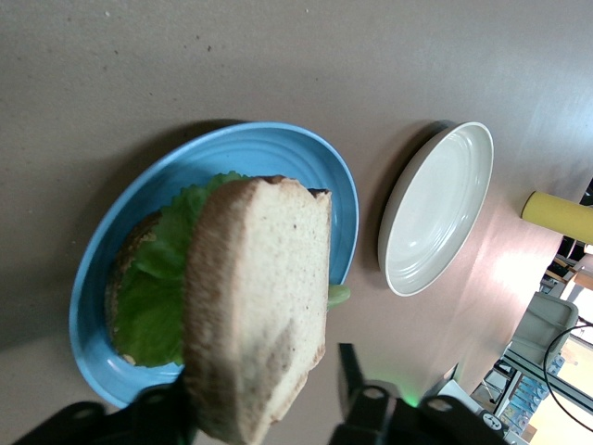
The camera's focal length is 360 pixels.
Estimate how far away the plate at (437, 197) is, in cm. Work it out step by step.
Physical span ≈ 19.4 cm
Edges: (392, 290), (475, 122)
Span in the image = √((475 - 392)² + (290 - 122)²) = 187 px
Distance from the camera = focal length × physical span / span in the image = 360 × 19.4 / 187 = 37.3 cm
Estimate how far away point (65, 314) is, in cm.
18.5
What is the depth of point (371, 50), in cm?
25.7
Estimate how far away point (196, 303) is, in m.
0.100
